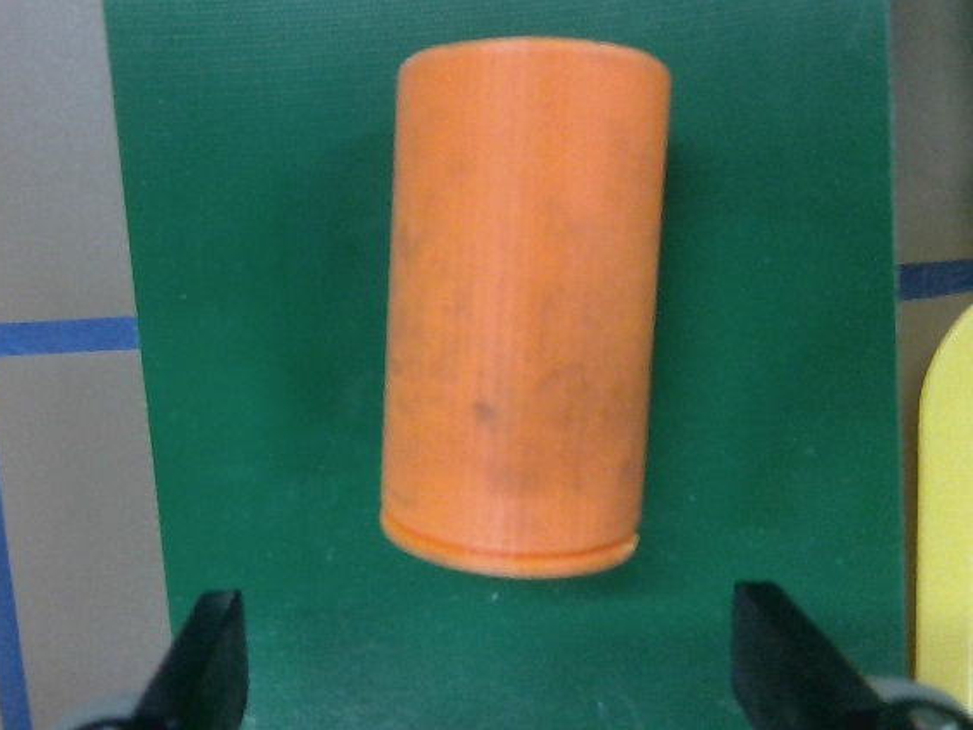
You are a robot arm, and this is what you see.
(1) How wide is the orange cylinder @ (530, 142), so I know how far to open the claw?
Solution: About 4.4 cm, judging by the image.
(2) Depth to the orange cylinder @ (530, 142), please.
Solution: It's roughly 12.1 cm from the lens.
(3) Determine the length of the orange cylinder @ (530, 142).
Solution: That's around 8.3 cm.
